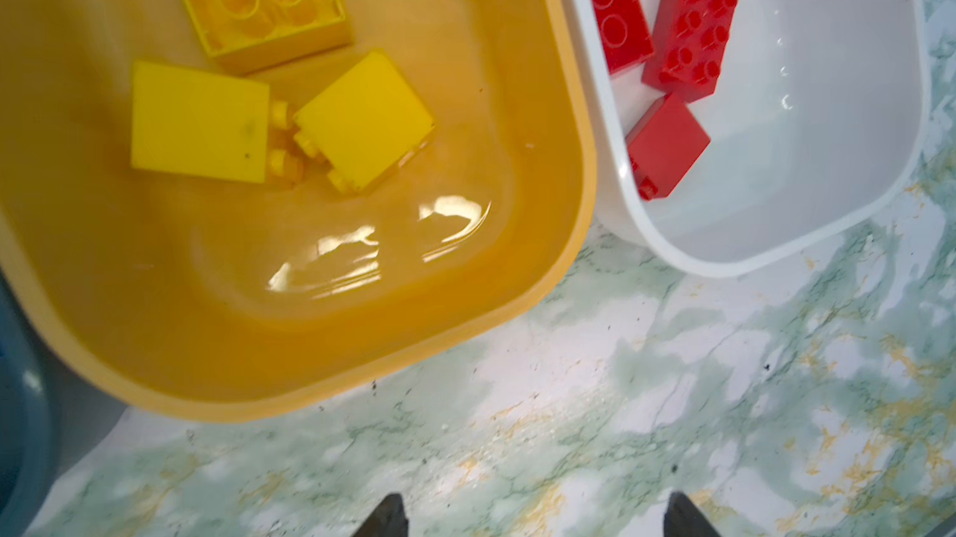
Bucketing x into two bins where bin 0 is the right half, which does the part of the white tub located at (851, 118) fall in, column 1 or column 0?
Column 0.
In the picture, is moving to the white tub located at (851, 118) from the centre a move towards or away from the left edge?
Away from.
